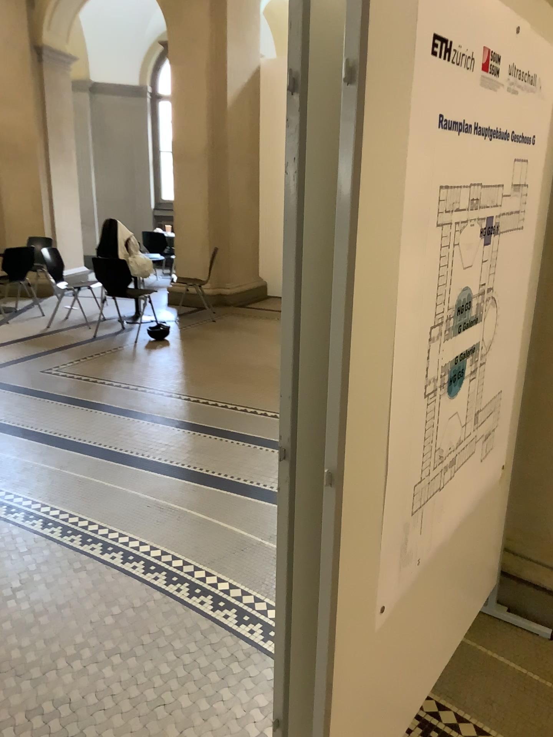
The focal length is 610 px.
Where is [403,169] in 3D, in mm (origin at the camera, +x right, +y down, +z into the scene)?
(205, -320, 1001)

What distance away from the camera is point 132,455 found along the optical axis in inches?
139

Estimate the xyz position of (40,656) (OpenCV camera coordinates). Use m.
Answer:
(-0.78, 0.96, 2.03)

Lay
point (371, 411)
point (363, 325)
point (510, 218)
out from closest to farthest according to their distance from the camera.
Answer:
point (363, 325)
point (371, 411)
point (510, 218)

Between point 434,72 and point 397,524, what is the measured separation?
86 centimetres

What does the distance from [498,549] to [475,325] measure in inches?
43.9

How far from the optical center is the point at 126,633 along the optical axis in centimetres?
213

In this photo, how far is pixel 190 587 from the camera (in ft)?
7.79

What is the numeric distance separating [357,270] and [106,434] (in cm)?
319

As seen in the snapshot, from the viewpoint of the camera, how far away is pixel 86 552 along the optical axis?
8.49ft

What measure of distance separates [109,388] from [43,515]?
6.06 ft

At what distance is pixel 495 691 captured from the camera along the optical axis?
6.27 feet

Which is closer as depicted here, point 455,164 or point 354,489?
point 354,489

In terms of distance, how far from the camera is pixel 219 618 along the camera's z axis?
7.23 feet

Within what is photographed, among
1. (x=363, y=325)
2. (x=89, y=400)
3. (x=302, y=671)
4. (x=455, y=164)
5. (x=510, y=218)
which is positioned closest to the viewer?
(x=363, y=325)

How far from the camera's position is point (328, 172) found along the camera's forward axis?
102cm

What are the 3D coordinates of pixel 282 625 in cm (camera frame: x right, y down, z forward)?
(1, 51, 120)

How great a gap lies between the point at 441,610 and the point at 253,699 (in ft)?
2.09

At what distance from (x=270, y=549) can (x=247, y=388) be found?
2136mm

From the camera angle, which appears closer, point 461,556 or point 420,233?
point 420,233

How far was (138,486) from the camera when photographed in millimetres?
3172

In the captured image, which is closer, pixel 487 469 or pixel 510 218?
pixel 510 218

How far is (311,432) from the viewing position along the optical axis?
45.2 inches
